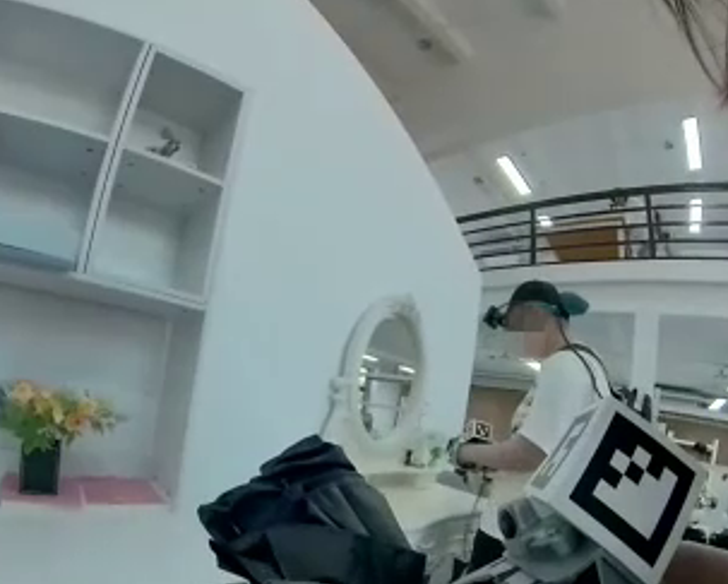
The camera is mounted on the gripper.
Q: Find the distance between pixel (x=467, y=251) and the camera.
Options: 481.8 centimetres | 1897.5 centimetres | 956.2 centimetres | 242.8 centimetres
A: 242.8 centimetres
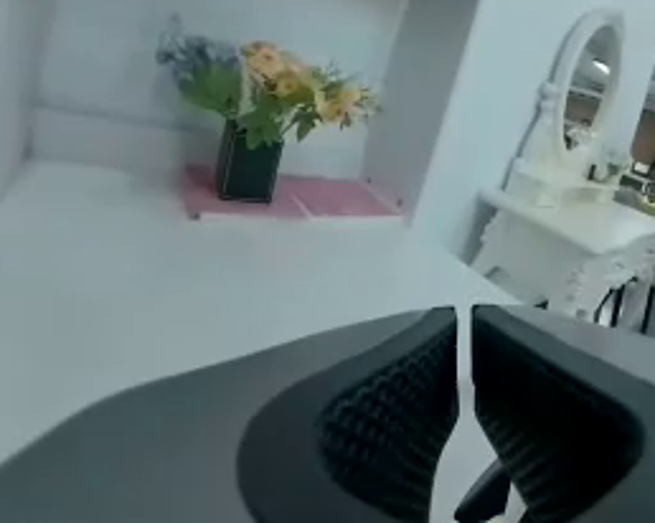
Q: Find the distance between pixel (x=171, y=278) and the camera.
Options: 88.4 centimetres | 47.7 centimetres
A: 47.7 centimetres
